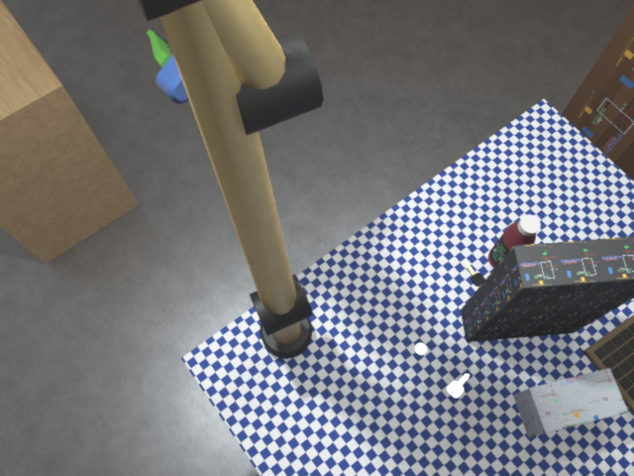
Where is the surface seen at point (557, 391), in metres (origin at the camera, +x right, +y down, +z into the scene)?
(0.355, 0.226, 0.874)

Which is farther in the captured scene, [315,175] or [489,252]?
[315,175]

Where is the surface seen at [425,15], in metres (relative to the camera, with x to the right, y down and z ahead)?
(0.388, -0.795, 2.116)

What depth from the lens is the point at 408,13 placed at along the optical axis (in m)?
2.120

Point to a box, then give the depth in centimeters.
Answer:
[551, 289], 72.1 centimeters

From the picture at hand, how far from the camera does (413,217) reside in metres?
1.068

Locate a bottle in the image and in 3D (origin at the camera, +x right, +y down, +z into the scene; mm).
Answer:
(514, 237), at (308, -1, 923)

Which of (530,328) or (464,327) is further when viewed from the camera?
(464,327)

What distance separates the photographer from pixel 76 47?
206.1 centimetres

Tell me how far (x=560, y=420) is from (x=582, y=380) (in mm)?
72

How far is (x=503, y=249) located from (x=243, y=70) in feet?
2.112

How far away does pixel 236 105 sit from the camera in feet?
1.549

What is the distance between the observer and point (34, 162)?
4.592 feet

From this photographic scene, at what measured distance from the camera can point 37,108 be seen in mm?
1281

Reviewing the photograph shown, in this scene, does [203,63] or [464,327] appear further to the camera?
[464,327]

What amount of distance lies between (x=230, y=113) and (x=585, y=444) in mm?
783

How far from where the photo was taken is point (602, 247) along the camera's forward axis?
0.729 m

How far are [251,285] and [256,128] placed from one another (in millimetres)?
1269

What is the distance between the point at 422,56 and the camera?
2048mm
